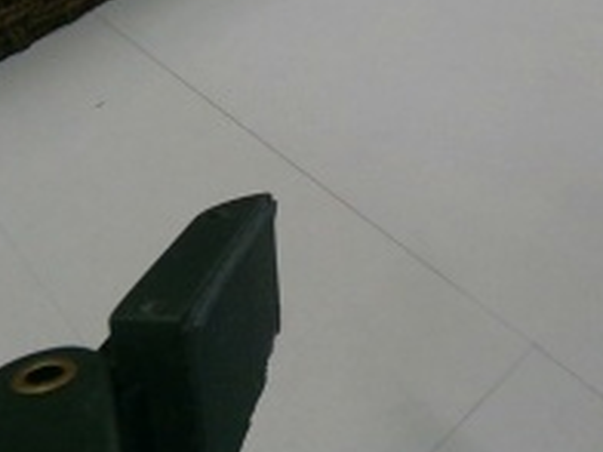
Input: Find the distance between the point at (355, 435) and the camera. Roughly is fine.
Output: 180 mm
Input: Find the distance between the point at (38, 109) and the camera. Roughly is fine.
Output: 313 mm
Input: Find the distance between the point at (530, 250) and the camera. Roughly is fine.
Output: 200 mm
